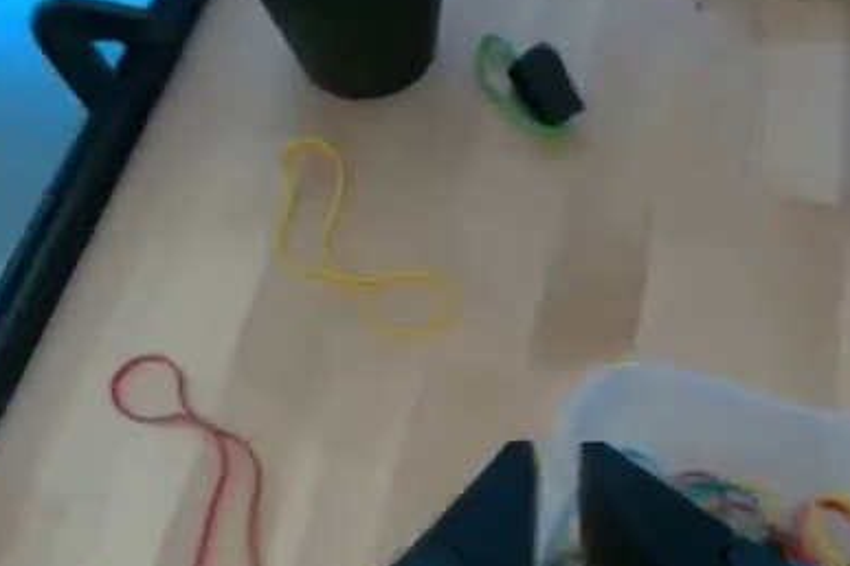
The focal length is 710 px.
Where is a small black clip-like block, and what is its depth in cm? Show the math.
Pixel: (547, 95)
Edges: (523, 53), (567, 119)
Size in pixels = √((567 - 523)² + (119 - 53)²) = 79 px
Physical size ≈ 4.1 cm
Distance from the camera = focal length × physical size / size in pixels = 710 × 4.1 / 79 = 36.8 cm
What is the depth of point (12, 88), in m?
1.311
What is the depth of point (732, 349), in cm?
32.8
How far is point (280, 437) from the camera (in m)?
0.320
